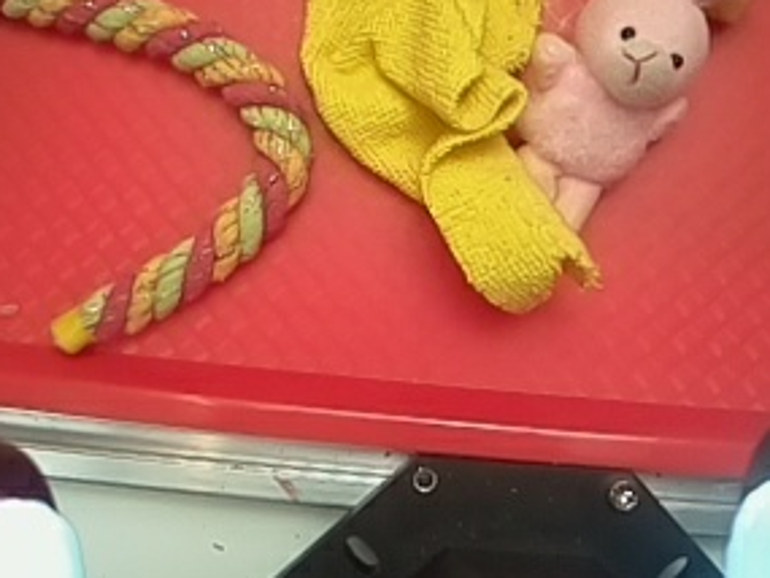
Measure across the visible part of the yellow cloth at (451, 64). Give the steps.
Real size: about 6.8 cm
Opposite edges: (311, 83), (528, 55)
Apparent size = sqrt((528 - 311)^2 + (83 - 55)^2) = 219 px
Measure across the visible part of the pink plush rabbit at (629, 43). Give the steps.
Real size: about 3.8 cm
Opposite edges: (587, 4), (682, 91)
Apparent size = sqrt((682 - 587)^2 + (91 - 4)^2) = 129 px
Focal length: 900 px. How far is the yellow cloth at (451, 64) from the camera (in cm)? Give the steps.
Depth = focal length * real size / apparent size = 900 * 6.8 / 219 = 27.9 cm
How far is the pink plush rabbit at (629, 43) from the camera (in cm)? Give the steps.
Depth = focal length * real size / apparent size = 900 * 3.8 / 129 = 26.5 cm
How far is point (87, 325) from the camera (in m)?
0.281
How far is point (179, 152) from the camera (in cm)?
29.2
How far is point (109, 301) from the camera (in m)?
0.282
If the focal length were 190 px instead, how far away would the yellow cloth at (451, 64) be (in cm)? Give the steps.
Depth = focal length * real size / apparent size = 190 * 6.8 / 219 = 5.9 cm
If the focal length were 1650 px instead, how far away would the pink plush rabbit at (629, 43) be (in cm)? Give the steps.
Depth = focal length * real size / apparent size = 1650 * 3.8 / 129 = 48.6 cm
